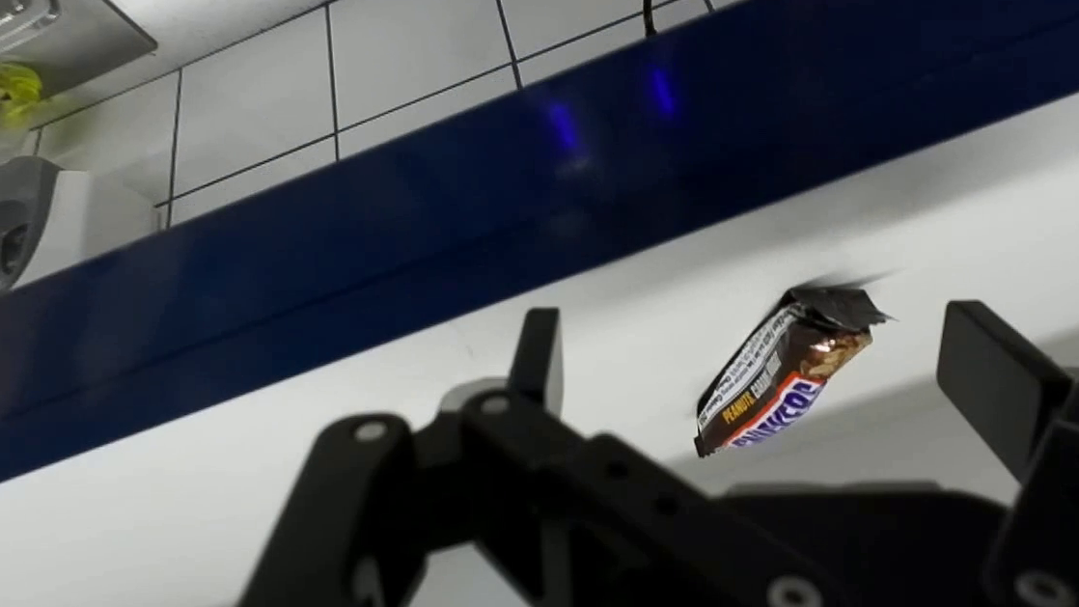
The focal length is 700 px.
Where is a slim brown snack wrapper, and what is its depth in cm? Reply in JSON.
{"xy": [811, 335], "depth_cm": 23.9}
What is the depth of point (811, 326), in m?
0.24
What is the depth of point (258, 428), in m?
0.23
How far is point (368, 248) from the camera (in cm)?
21.8
